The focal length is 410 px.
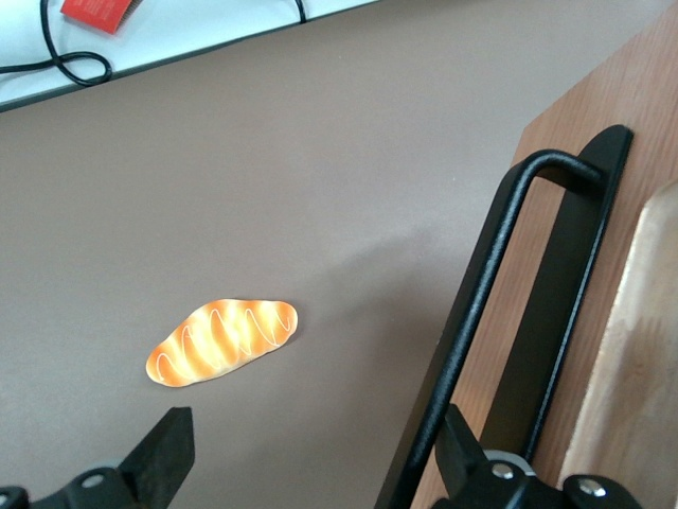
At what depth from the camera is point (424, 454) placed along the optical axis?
0.130m

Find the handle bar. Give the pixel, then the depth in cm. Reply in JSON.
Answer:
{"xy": [486, 269], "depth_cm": 13.7}

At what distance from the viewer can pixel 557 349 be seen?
0.468 ft

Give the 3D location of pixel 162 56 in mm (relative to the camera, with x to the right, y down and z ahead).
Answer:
(-175, -199, 399)

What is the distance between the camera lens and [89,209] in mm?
374

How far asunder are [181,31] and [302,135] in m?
0.156

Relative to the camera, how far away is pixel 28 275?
36.1 cm

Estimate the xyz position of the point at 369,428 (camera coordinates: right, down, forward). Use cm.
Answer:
(2.5, 15.5, 37.7)

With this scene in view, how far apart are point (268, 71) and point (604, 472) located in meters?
0.414

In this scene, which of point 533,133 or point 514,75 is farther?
point 514,75

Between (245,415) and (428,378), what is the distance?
272mm

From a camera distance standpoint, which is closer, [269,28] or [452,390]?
[452,390]

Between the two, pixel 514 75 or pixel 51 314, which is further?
pixel 514 75

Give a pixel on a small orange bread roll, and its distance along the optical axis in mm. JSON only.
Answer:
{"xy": [222, 339], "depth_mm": 353}

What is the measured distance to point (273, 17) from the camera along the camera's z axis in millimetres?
418

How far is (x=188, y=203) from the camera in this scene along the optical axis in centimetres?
38.5

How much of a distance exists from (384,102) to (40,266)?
1.176ft

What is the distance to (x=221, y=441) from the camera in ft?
1.184

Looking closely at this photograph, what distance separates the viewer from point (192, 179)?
388 mm
